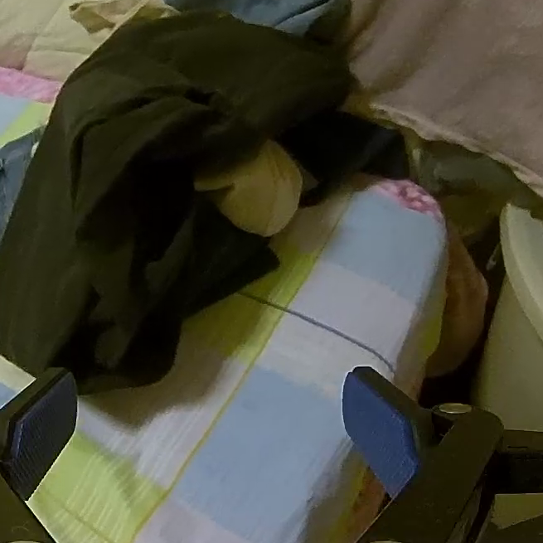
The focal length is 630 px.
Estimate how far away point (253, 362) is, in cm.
56.6
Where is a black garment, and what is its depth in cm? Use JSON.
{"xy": [111, 249], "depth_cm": 46.5}
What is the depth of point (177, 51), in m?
0.627
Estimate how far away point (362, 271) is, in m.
0.623
